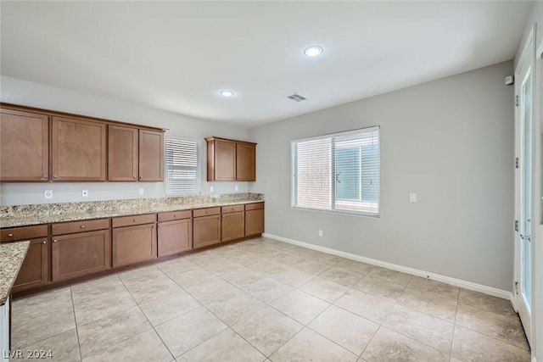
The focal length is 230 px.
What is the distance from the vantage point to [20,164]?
2.80 metres

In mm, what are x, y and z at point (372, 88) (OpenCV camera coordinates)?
(1461, -1333, 3281)

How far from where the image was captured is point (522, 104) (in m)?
2.26

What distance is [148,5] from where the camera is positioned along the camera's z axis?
1729 millimetres

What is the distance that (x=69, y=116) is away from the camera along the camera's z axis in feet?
10.3

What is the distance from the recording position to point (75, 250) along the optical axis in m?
2.95

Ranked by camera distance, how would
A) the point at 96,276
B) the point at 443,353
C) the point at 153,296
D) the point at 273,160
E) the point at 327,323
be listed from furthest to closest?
the point at 273,160 > the point at 96,276 > the point at 153,296 > the point at 327,323 > the point at 443,353

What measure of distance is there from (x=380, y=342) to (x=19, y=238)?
387cm

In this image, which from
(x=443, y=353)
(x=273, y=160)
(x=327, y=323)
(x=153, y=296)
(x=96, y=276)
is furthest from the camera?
(x=273, y=160)

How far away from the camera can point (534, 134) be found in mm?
1728

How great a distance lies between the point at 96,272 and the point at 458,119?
16.9ft

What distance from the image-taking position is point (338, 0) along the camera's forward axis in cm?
170

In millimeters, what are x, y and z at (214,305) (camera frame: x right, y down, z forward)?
(-623, 1357, 2477)

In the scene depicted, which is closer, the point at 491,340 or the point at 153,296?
the point at 491,340

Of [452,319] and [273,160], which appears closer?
[452,319]

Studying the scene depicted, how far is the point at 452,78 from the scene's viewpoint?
113 inches

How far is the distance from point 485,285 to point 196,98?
15.2ft

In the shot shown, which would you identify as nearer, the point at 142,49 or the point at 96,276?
the point at 142,49

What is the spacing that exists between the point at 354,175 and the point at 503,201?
1.82 meters

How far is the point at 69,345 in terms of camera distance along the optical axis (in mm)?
1882

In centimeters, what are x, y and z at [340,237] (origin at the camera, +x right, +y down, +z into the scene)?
(122, 101, 403)

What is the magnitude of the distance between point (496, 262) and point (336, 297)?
189 cm

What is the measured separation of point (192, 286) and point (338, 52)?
10.6ft
